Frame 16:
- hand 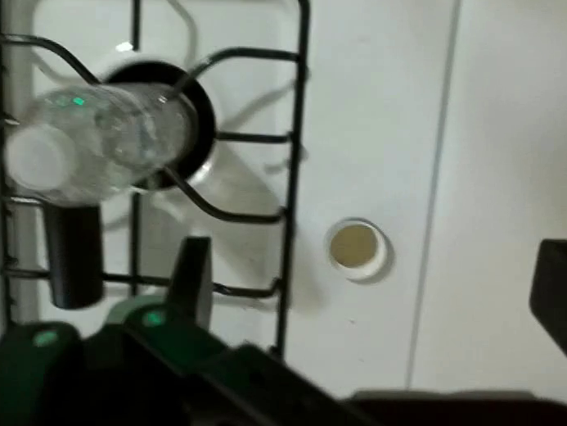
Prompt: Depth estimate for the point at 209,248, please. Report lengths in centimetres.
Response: 14.6

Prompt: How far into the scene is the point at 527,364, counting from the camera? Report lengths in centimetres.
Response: 46.3

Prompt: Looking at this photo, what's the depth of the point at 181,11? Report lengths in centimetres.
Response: 43.0

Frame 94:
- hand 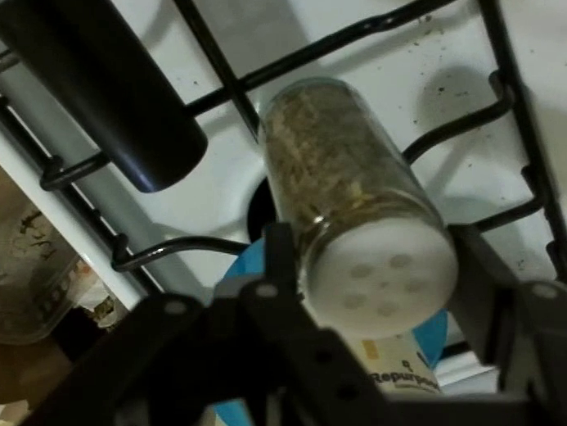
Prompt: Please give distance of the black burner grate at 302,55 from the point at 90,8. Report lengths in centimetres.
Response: 9.0

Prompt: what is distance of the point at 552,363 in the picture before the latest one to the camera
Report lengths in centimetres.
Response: 46.1

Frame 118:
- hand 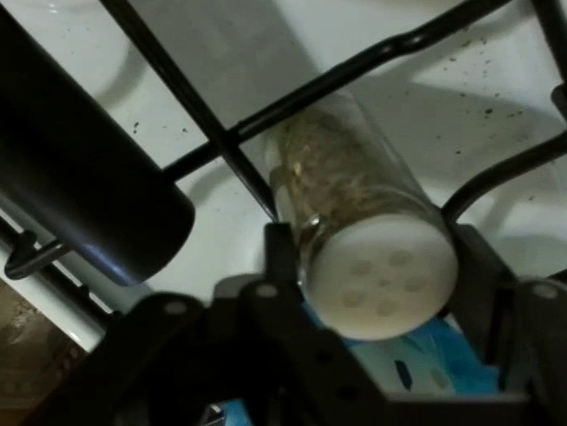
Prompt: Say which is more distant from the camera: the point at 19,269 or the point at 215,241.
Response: point at 215,241

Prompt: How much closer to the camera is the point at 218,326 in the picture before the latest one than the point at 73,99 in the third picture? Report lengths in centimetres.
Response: 4.9

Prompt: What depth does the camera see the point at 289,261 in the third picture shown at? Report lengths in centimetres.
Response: 14.1

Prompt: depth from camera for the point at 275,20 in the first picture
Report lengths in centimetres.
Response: 42.8

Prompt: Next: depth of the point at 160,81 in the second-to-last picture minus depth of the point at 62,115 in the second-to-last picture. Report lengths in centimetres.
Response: -6.8

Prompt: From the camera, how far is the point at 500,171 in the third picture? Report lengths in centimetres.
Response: 20.9

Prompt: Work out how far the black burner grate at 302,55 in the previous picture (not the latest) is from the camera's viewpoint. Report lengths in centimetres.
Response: 25.7

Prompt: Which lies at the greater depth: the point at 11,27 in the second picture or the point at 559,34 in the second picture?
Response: point at 559,34 in the second picture

